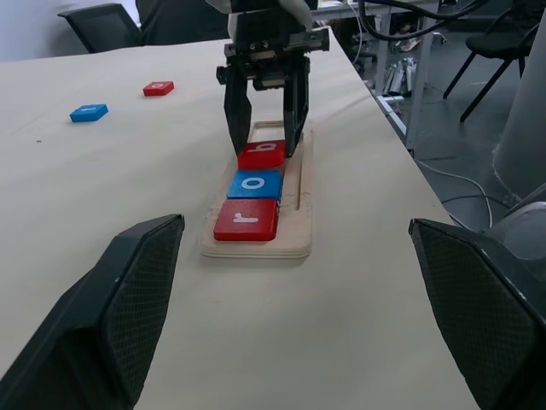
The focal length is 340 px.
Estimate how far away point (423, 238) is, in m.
0.10
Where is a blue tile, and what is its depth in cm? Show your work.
Location: (249, 185)
Edge pixels: (231, 183), (281, 185)
Apparent span = sqrt((281 - 231)^2 + (185 - 183)^2) = 50 px
Actual span ≈ 3.2 cm
Depth = focal length * actual span / apparent span = 340 * 3.2 / 50 = 21.8 cm
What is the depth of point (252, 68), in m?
0.24
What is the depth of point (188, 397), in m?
0.11
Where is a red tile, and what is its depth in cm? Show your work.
Location: (245, 219)
Edge pixels: (217, 219), (276, 219)
Apparent span = 276 - 217 = 59 px
Actual span ≈ 3.2 cm
Depth = focal length * actual span / apparent span = 340 * 3.2 / 59 = 18.4 cm
